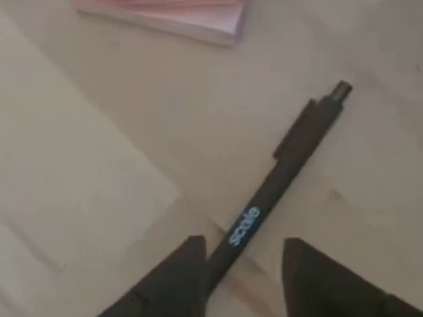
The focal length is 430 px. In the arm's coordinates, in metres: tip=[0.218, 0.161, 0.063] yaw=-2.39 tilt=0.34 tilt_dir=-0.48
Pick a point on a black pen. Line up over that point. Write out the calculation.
Black pen: at (275, 185)
Spot straight below the gripper: (249, 217)
Gap right in the picture ≈ 0.010 m
Gap up in the picture ≈ 0.014 m
Picture right, in the arm's axes = (cos(yaw), sin(yaw)) = (cos(-2.39), sin(-2.39)) = (-0.731, -0.683)
Picture up, in the arm's axes = (-sin(yaw), cos(yaw)) = (0.683, -0.731)
Move = gap right × picture right + gap up × picture up = 0.010 × (-0.731, -0.683) + 0.014 × (0.683, -0.731) = (0.002, -0.017) m
Goal = tip + move = (0.218, 0.161) + (0.002, -0.017) = (0.220, 0.144) m
Length of the move = √(0.002² + (-0.017)²) = 0.017 m
Lined up before the move (within 0.02 m)? 0.017 < 0.02, so yes
